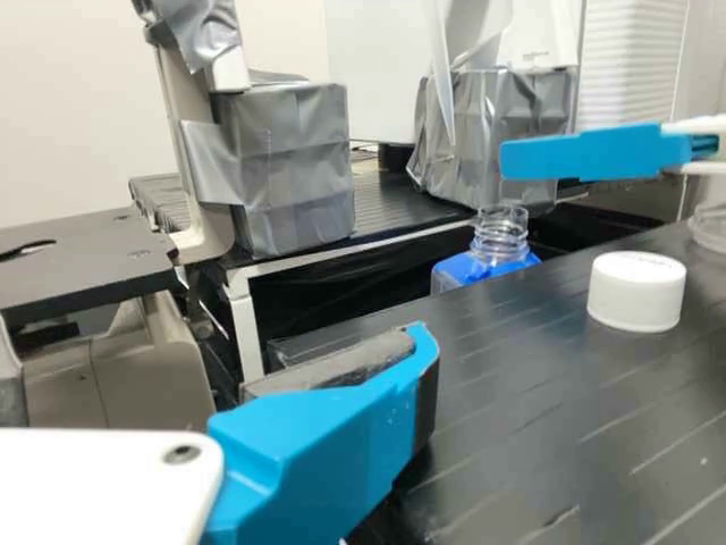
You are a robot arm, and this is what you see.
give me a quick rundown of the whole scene A robot workspace with dark, streaky surfaces, and blue gripper parts reaching in from the lower left and the right. A clear-necked bottle with a blue lower part stands open near the middle, with a white cap lying to its right. Behind them are box-like shapes wrapped in silver tape, against a pale wall.
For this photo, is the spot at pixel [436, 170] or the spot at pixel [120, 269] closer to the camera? spot at pixel [120, 269]
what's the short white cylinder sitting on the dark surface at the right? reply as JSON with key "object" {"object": "screw cap"}
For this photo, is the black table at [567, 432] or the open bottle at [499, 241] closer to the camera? black table
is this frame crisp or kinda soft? It's a bit soft overall, with fine detail smeared.
